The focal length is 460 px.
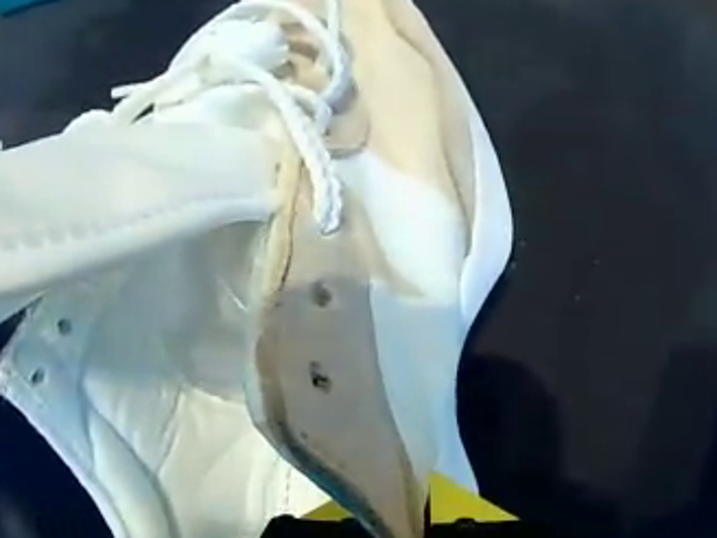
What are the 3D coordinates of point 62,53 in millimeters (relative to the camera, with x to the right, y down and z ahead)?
(-260, -189, 307)

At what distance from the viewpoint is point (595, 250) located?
0.20 metres

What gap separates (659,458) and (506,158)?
165 mm

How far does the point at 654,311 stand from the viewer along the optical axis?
0.19 meters

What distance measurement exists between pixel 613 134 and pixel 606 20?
0.10 meters

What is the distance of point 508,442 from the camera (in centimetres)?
18.0

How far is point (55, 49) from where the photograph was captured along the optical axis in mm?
312

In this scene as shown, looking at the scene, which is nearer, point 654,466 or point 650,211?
point 654,466

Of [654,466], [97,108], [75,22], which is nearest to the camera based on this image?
[654,466]

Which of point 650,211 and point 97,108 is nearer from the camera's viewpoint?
point 650,211

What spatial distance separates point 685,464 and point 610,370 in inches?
2.49

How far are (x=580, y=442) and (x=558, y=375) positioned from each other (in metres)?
0.03

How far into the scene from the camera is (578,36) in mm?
239

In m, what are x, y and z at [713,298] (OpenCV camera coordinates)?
(0.179, 0.012, 0.183)

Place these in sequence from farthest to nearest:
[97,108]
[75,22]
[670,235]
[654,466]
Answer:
[75,22] → [97,108] → [670,235] → [654,466]

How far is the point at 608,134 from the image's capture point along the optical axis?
216mm

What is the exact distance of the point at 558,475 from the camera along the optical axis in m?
0.17

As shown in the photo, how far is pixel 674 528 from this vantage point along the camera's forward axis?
0.15 metres

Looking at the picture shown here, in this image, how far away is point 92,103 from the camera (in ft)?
0.91

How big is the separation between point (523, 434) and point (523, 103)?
170 mm

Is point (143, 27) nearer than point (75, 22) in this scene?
Yes

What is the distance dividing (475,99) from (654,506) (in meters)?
0.23

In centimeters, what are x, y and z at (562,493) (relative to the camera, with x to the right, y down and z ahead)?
(8.8, 9.8, 16.9)
